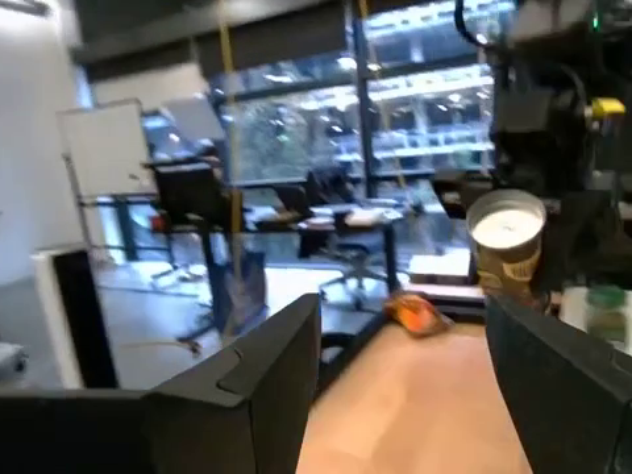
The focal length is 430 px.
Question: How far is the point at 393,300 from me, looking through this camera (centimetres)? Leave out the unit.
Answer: 74.9

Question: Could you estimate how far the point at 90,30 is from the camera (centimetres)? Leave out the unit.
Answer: 415.7

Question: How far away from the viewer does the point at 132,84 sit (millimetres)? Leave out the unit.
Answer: 4209

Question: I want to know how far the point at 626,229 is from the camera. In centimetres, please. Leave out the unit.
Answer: 29.1

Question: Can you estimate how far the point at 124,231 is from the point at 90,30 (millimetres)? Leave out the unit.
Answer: 1889

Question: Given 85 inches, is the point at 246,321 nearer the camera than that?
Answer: no

